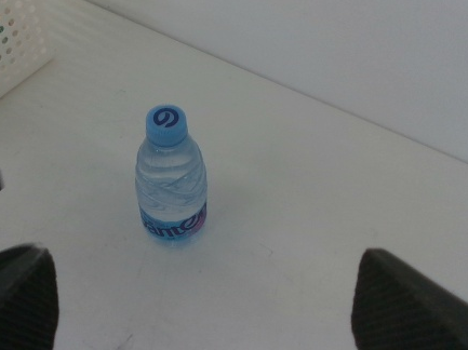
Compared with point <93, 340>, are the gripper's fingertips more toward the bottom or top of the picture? The gripper's fingertips are closer to the top edge than point <93, 340>.
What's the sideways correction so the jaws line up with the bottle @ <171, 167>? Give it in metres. In the left-right direction, the bottle @ <171, 167> is displaced from the claw by 0.014 m to the left.
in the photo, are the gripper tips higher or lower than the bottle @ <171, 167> In the photo, the gripper tips appear lower than the bottle @ <171, 167>.
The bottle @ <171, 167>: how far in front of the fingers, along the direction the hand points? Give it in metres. Looking down the gripper's axis, the fingertips are behind the bottle @ <171, 167> by 0.270 m.
